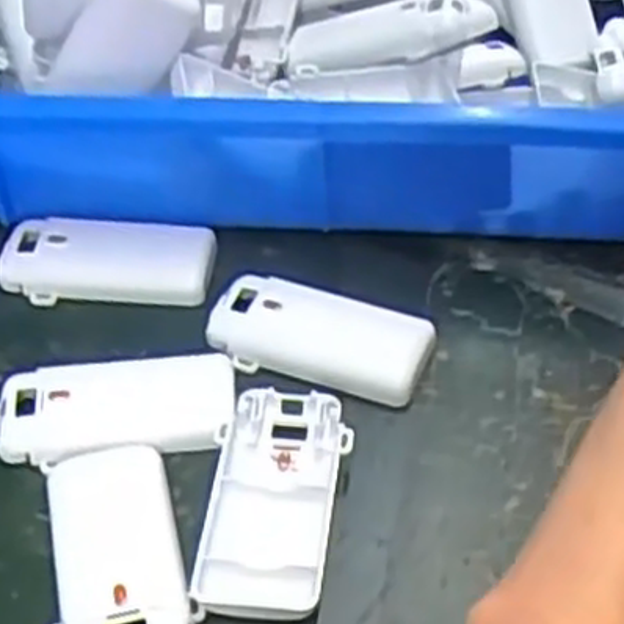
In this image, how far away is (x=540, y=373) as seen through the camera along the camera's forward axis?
460mm

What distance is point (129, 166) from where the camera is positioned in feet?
1.601

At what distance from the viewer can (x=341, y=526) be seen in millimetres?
410

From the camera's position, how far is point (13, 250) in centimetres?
50.8

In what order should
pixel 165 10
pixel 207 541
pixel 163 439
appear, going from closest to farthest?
pixel 207 541
pixel 163 439
pixel 165 10

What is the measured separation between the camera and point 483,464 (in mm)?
427

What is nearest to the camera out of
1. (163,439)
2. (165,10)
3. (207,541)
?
(207,541)

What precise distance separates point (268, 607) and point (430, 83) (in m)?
0.290

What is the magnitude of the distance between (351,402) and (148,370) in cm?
8.4

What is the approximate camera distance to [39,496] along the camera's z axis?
42.4 centimetres

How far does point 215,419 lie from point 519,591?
0.170m

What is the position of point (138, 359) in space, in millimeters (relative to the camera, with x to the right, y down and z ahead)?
(-71, 20, 455)

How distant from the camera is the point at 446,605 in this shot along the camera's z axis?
38.3cm

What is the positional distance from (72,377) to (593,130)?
234 millimetres

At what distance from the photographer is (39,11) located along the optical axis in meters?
0.499

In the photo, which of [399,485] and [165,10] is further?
[165,10]

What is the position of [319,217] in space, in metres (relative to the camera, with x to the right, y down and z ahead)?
(0.004, -0.043, 0.505)

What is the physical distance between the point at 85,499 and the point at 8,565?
0.036 m

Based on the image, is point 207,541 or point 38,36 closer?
point 207,541

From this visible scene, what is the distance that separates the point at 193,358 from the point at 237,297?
0.037 m

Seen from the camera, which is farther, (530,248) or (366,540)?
(530,248)

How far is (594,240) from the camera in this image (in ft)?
1.665

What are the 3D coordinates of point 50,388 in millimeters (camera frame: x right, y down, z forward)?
(-104, 31, 445)
